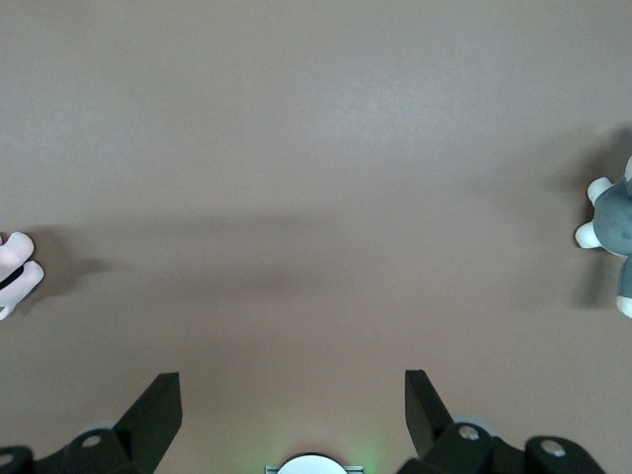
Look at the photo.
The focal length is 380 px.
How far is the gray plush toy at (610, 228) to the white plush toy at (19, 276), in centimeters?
91.2
